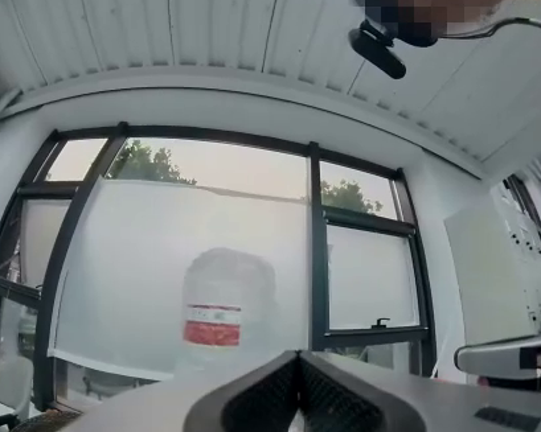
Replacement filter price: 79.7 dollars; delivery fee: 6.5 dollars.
Quick one: depth of the point at <242, 213>? Approximately 4.4 feet.
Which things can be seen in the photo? Gripper fingers, clear labelled container, windows, trees, whiteboard, ceiling
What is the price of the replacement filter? 79.7 dollars
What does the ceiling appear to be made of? It looks like it is made of ribbed metal panels.
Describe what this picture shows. A low view from a gripper shows a clear container with a red and white label in front of large covered windows in a white room.
